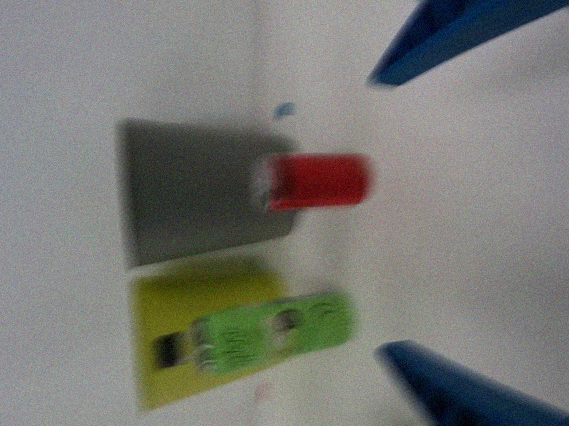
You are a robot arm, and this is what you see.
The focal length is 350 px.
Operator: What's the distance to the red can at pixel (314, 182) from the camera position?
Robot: 31.6 cm
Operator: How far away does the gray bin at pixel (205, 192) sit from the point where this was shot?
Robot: 42.7 cm
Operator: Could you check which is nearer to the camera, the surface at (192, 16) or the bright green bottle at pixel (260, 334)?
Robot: The bright green bottle at pixel (260, 334)
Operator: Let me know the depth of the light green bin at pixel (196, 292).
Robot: 52.5 cm
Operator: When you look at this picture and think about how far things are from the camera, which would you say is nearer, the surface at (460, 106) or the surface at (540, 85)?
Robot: The surface at (540, 85)
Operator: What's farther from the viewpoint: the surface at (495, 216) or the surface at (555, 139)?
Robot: The surface at (495, 216)
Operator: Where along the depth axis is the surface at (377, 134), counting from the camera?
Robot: 33.2 cm
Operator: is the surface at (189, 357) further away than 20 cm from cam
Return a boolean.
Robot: True
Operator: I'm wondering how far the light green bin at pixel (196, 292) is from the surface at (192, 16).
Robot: 43.0 cm
